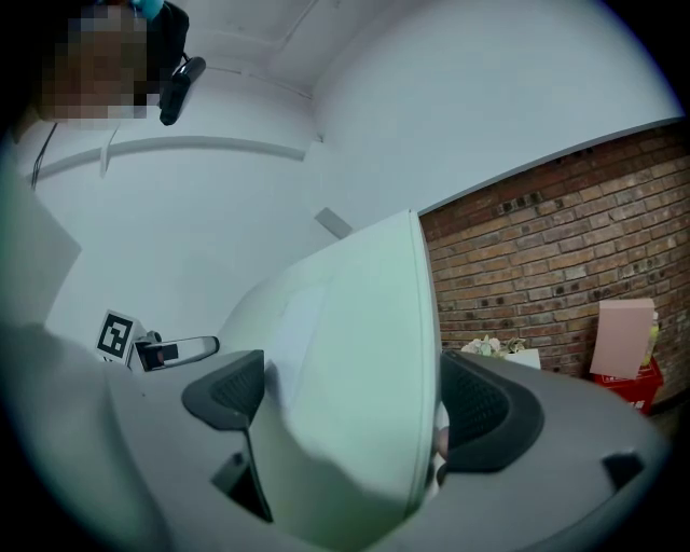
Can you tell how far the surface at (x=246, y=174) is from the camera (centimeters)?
It's about 75.4 centimeters away.

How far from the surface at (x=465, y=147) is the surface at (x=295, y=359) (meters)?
Roughly 0.882 meters.

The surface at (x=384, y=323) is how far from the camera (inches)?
Its depth is about 2.6 inches.

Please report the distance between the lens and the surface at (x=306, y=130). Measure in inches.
Around 40.2 inches.

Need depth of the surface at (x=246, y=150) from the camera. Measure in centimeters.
Its depth is about 76.6 centimeters.

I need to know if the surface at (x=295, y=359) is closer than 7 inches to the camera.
yes

